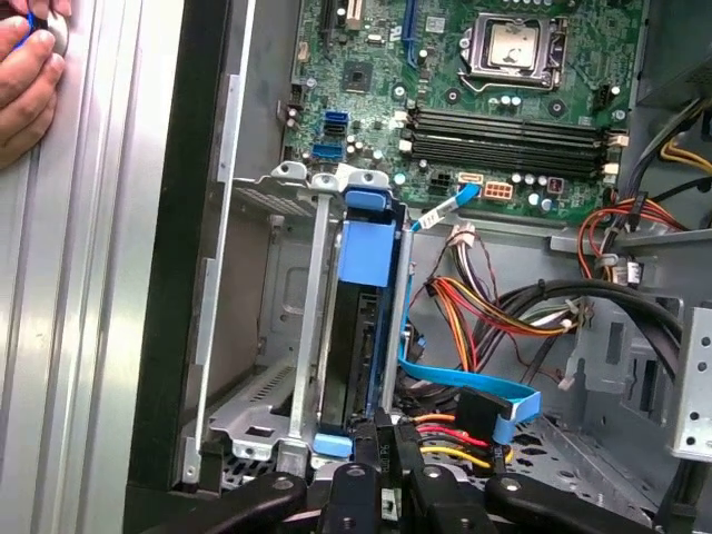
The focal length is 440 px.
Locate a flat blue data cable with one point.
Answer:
[458, 376]

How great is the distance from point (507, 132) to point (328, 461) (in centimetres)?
25.4

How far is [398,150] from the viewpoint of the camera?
32.9 centimetres

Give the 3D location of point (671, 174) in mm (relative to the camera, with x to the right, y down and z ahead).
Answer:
(235, -73, 324)

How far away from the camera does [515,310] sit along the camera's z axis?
28.4cm

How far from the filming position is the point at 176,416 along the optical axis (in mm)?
181

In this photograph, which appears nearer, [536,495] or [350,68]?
[536,495]

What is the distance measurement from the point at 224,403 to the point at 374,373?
10.4 cm

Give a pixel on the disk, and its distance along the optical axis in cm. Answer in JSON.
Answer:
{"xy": [365, 249], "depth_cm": 19.0}

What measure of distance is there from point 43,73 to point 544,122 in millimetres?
390

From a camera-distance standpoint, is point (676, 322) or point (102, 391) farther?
point (102, 391)

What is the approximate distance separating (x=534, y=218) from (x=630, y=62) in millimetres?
131

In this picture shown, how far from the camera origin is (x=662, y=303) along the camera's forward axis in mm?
248

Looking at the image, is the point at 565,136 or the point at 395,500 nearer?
the point at 395,500

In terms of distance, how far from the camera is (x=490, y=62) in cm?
31.9

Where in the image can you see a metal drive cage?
(299, 333)

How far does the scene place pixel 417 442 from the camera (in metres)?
0.139

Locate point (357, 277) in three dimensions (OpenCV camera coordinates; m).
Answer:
(0.001, 0.002, 0.190)

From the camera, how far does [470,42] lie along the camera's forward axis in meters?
0.323

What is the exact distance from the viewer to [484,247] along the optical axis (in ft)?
1.096
